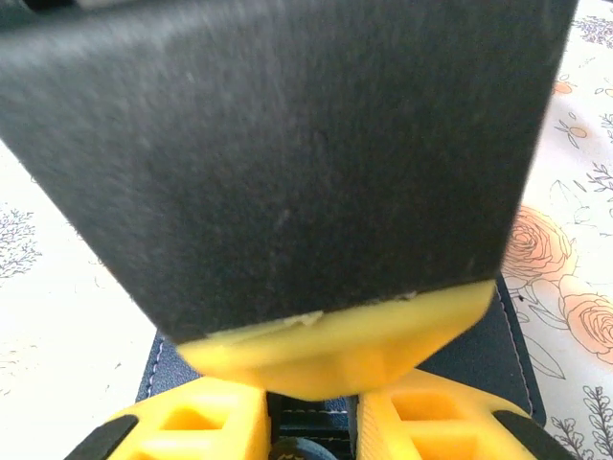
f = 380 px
### the surface at (451, 325) further from lens than the surface at (343, 443)
Options: Yes | No
No

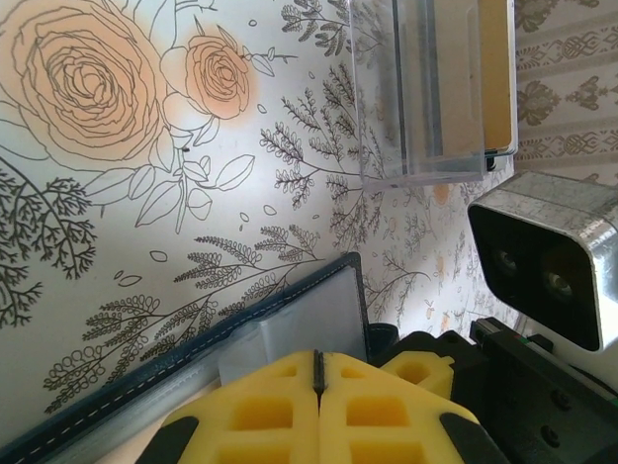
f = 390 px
### the surface at (573, 115) further from lens than the surface at (417, 238)
Options: Yes | No
Yes

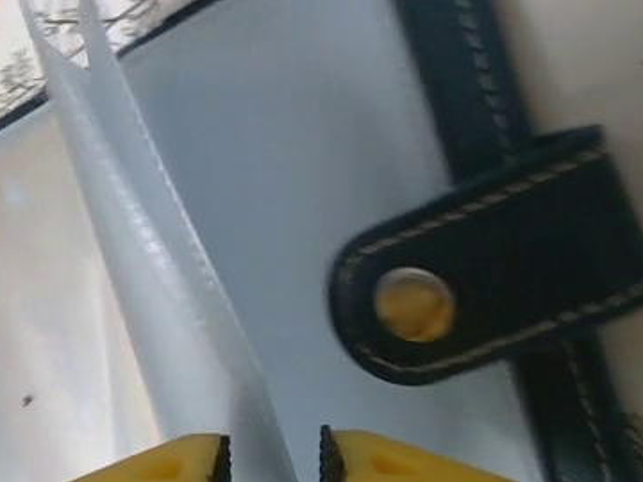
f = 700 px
### the surface at (258, 161) further from lens than the surface at (58, 361)
Options: Yes | No
No

